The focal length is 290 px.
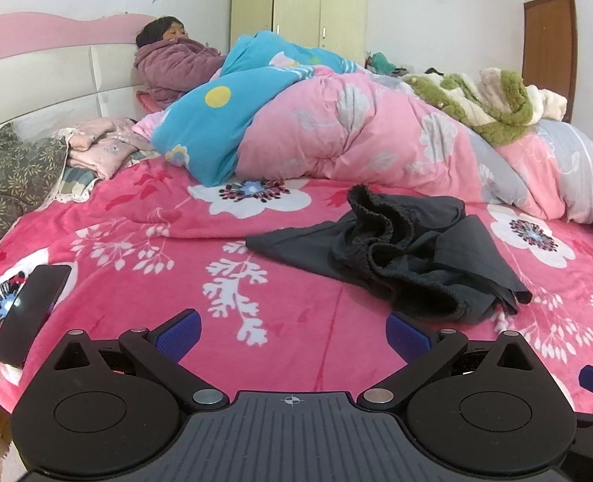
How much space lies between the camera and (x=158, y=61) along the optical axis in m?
0.666

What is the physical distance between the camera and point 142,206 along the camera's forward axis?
420mm

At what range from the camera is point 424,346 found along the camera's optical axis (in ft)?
0.317

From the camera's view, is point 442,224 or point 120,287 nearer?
point 120,287

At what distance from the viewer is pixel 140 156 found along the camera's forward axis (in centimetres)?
64.5

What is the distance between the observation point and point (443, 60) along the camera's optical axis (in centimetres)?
193.2

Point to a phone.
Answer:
(31, 312)

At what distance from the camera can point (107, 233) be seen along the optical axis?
347mm

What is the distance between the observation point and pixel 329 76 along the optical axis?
1.812 feet

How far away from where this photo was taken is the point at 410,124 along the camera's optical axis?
512 millimetres

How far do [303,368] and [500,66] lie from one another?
3.022 metres

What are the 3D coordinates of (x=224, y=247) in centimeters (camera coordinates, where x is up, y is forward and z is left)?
(-0.8, 35.5, 9.0)

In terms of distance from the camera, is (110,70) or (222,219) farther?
(110,70)

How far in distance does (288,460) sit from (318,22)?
7.538 ft

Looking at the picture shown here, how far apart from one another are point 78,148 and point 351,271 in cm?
66.5

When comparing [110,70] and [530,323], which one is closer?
[530,323]

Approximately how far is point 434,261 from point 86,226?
478mm

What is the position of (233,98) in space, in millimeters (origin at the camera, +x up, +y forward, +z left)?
(294, 535, 129)
